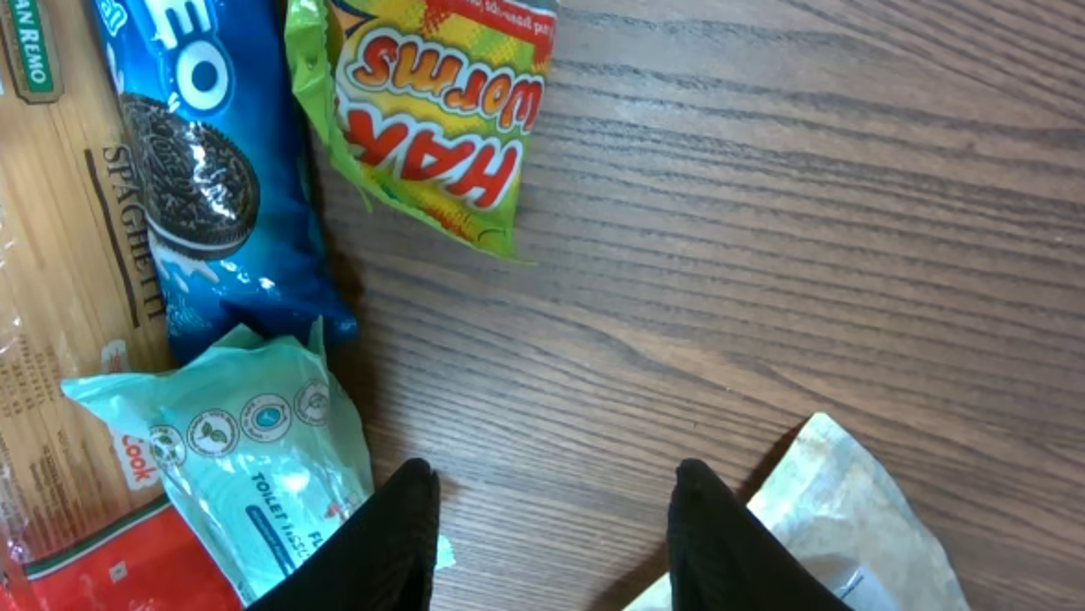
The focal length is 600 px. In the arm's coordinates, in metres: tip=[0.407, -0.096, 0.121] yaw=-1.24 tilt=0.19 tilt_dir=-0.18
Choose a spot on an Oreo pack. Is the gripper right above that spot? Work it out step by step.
Oreo pack: pixel (185, 10)
Spot straight below the gripper: (511, 273)
Offset right in the picture ≈ -0.085 m
Offset up in the picture ≈ 0.081 m
Picture right, in the arm's axes = (cos(yaw), sin(yaw)) = (cos(-1.24), sin(-1.24)) = (0.325, -0.946)
Picture up, in the arm's axes = (-sin(yaw), cos(yaw)) = (0.946, 0.325)
Move = offset right · picture right + offset up · picture up = -0.085 · (0.325, -0.946) + 0.081 · (0.946, 0.325) = (0.049, 0.107) m
New position = tip + move = (0.407, -0.096) + (0.049, 0.107) = (0.456, 0.011) m
Distance to move = √(0.049² + 0.107²) = 0.118 m
Lined up (within 0.02 m)? 0.118 ≥ 0.02, so no
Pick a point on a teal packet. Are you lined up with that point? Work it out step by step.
Teal packet: pixel (246, 418)
Spot straight below the gripper: (511, 273)
Offset right in the picture ≈ -0.080 m
Offset up in the picture ≈ -0.031 m
Picture right, in the arm's axes = (cos(yaw), sin(yaw)) = (cos(-1.24), sin(-1.24)) = (0.325, -0.946)
Picture up, in the arm's axes = (-sin(yaw), cos(yaw)) = (0.946, 0.325)
Move = offset right · picture right + offset up · picture up = -0.080 · (0.325, -0.946) + (-0.031) · (0.946, 0.325) = (-0.055, 0.066) m
New position = tip + move = (0.407, -0.096) + (-0.055, 0.066) = (0.352, -0.030) m
Distance to move = √((-0.055)² + 0.066²) = 0.086 m
Lined up (within 0.02 m)? 0.086 ≥ 0.02, so no
